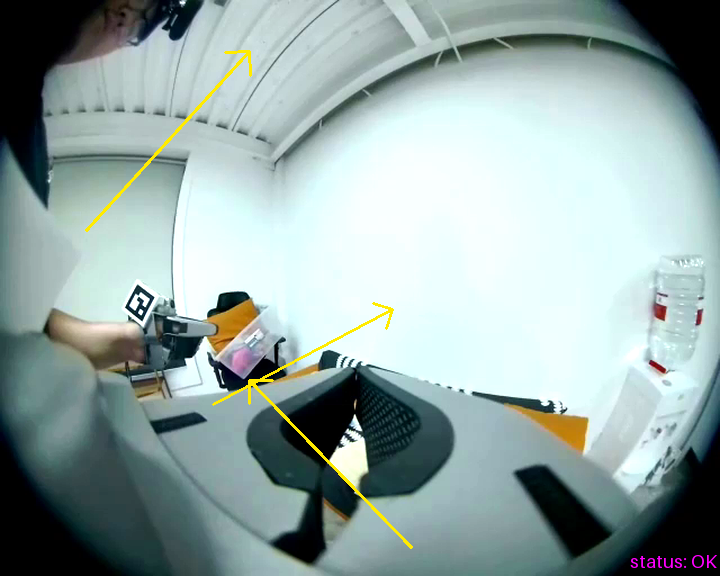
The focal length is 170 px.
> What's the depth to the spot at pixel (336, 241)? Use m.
1.24
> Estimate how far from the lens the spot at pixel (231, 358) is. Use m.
1.06
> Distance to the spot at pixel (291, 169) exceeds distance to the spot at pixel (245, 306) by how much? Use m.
0.26
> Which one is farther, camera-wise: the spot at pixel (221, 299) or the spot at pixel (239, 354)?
spot at pixel (221, 299)
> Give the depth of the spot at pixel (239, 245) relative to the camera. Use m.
1.54
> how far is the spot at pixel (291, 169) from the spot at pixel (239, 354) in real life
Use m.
1.99
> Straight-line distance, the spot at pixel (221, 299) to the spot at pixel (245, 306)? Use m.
0.26
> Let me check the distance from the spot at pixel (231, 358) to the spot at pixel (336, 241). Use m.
1.22
